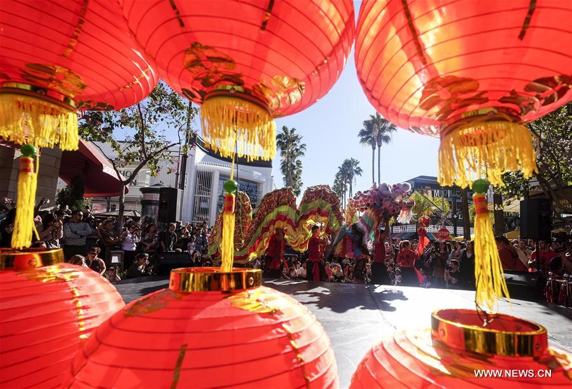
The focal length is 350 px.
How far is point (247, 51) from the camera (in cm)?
52.5
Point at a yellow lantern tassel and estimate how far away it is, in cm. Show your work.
Position in the image: (487, 256)
Edges: (478, 180), (492, 309)
Size in the image = √((492 − 478)² + (309 − 180)²) = 130 px
Physical size ≈ 18.4 cm
Depth = focal length × physical size / size in the image = 350 × 18.4 / 130 = 49.5 cm
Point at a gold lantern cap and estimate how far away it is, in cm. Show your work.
Position in the image: (488, 334)
Edges: (431, 325), (546, 342)
Size in the image = √((546 − 431)² + (342 − 325)²) = 116 px
Physical size ≈ 15.4 cm
Depth = focal length × physical size / size in the image = 350 × 15.4 / 116 = 46.5 cm
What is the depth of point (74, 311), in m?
0.555
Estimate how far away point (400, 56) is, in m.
0.512
